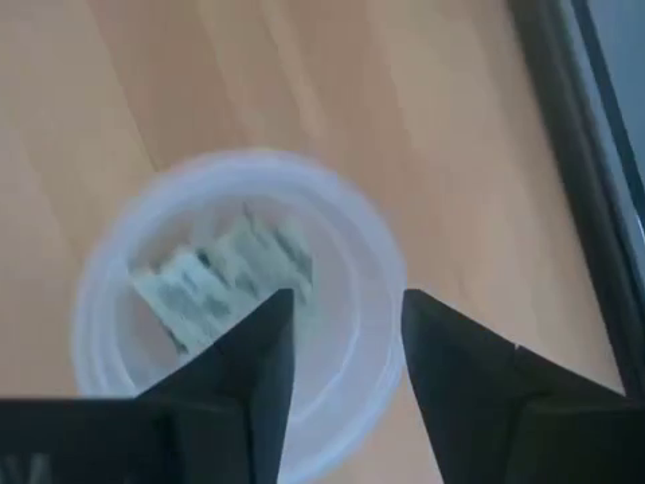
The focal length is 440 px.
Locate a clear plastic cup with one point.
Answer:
(333, 316)

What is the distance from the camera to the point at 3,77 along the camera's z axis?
0.180 metres

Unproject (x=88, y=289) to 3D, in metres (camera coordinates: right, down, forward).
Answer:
(-0.067, 0.014, 0.121)

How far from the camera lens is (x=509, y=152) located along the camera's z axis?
0.924 feet

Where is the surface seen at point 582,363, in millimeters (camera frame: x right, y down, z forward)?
(174, 82, 302)

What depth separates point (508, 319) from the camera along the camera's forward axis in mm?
281

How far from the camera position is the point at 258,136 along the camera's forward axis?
223 millimetres

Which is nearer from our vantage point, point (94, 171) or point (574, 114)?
point (94, 171)

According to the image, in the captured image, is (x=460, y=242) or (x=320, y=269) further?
(x=460, y=242)

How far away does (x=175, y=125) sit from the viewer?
0.681 ft

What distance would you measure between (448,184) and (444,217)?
2.0 centimetres

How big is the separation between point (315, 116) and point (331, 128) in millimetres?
11

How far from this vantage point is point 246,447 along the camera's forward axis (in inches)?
2.39

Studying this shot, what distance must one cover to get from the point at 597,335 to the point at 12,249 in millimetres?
351

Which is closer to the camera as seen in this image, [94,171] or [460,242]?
[94,171]

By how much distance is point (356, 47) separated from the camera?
24.4cm

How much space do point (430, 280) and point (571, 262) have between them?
0.110m

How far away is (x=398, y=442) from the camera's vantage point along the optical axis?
25.1 centimetres
